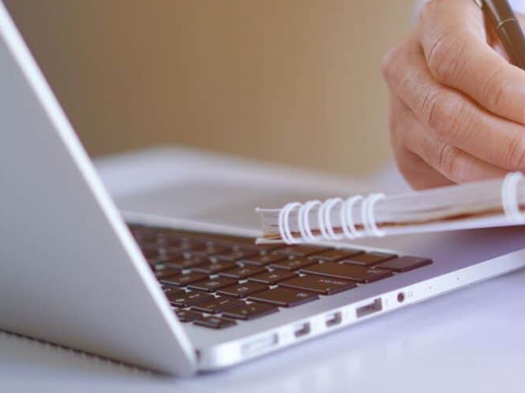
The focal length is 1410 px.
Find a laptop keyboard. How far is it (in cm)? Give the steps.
Position in the image: (254, 272)
Edge pixels: (151, 267), (429, 263)
Apparent span = √((429 - 151)² + (267 - 263)²) = 278 px
True span ≈ 12.6 cm
Distance from the camera = focal length · true span / apparent span = 1410 · 12.6 / 278 = 63.9 cm
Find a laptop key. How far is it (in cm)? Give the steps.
Position in the image: (347, 271)
Edge pixels: (301, 268), (390, 275)
Apparent span = √((390 - 301)² + (275 - 268)²) = 89 px
True span ≈ 4.0 cm
Distance from the camera = focal length · true span / apparent span = 1410 · 4.0 / 89 = 63.4 cm
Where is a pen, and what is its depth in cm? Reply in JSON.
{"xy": [503, 21], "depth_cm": 68.5}
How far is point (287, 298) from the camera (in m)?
0.588
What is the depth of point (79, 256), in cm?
52.7
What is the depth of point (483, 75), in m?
0.633
